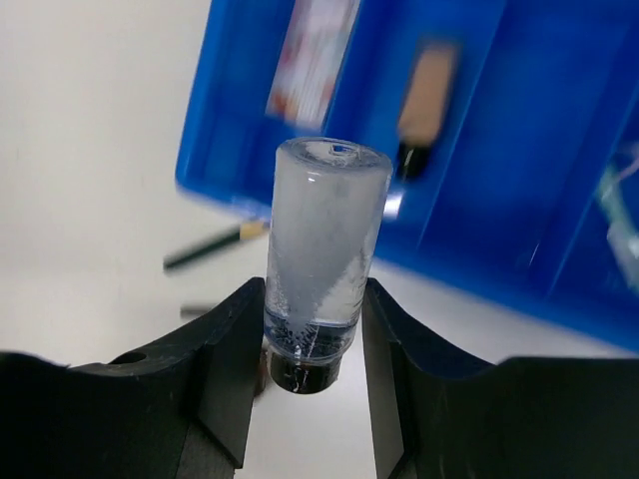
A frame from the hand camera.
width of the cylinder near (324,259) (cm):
3
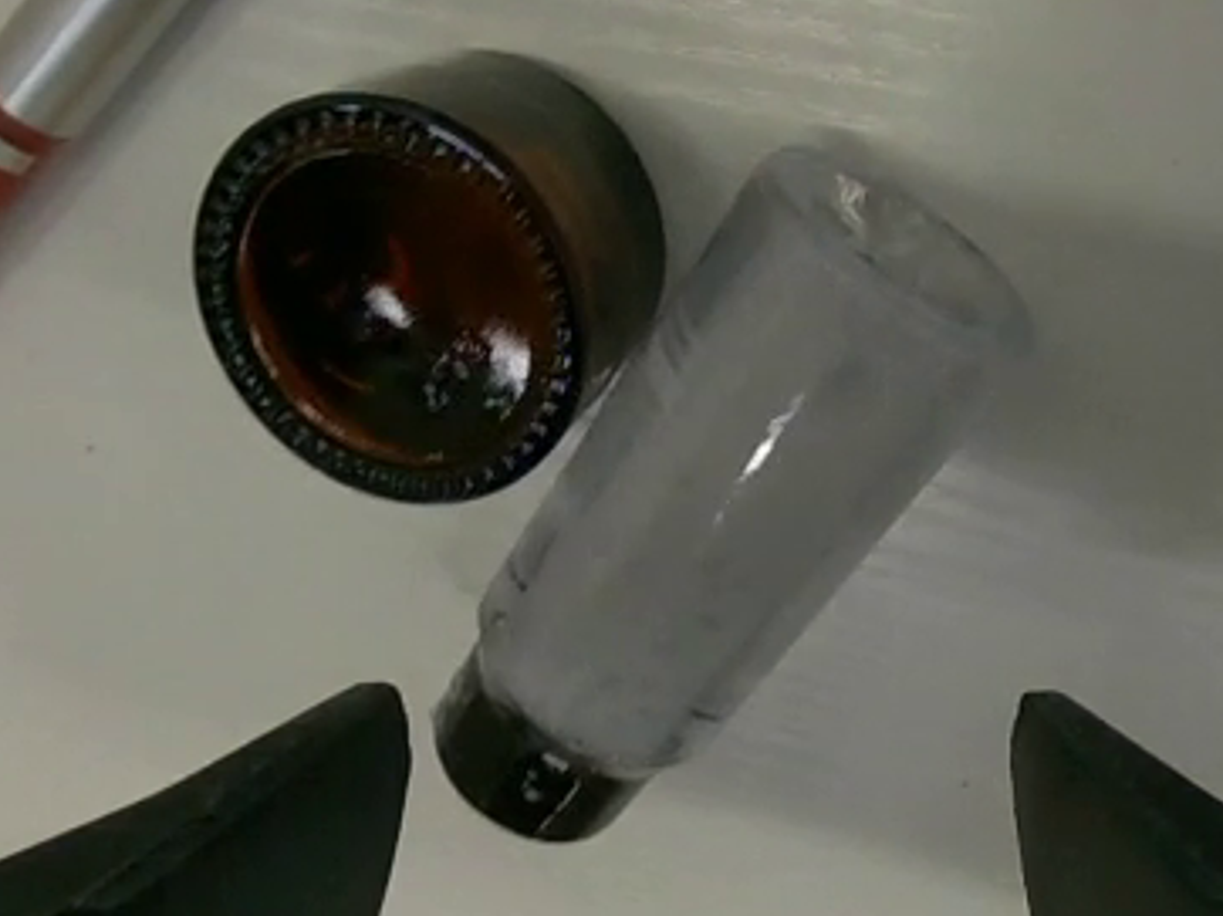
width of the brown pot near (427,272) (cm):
5
